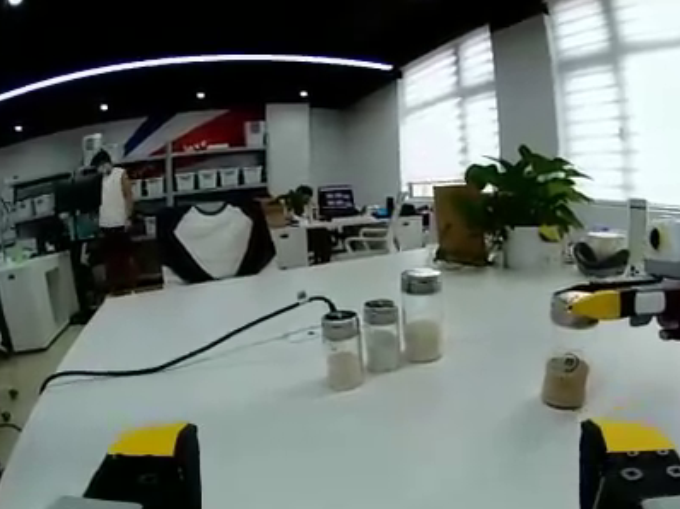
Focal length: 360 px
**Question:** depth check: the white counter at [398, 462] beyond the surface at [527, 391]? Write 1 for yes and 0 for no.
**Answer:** 0

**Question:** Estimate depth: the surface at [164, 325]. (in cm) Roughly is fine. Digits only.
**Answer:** 70

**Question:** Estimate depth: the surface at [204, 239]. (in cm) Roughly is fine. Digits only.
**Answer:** 127

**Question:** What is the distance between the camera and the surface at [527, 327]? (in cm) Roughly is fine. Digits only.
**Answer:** 54

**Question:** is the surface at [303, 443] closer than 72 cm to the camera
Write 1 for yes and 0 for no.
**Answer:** 1

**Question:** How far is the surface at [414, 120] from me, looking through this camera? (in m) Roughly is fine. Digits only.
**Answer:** 4.04

